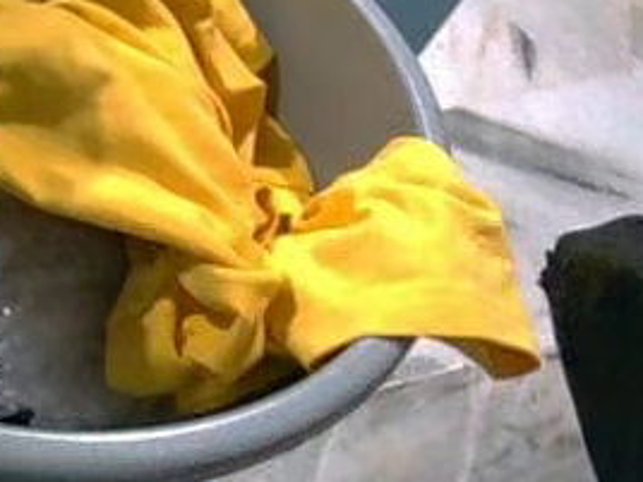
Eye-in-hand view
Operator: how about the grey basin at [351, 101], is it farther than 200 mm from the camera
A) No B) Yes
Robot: B) Yes
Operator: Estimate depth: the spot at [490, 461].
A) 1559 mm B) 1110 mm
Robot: B) 1110 mm
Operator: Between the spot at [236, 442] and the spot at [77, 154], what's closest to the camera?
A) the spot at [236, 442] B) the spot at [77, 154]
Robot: A) the spot at [236, 442]
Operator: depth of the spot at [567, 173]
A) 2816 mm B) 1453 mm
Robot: B) 1453 mm
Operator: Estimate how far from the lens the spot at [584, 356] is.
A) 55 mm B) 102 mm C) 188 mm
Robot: B) 102 mm
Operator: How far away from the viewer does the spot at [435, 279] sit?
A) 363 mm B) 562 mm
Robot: A) 363 mm
